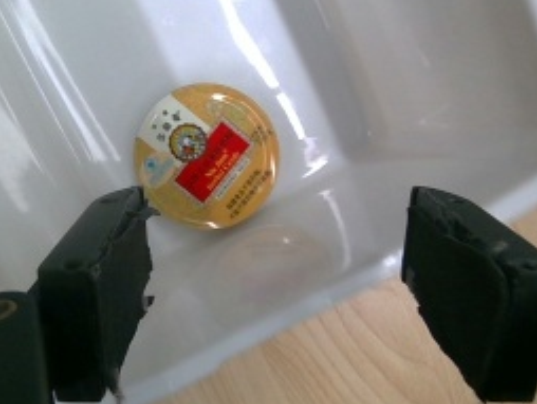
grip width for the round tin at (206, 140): 7.0 cm
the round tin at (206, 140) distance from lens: 22.6 cm
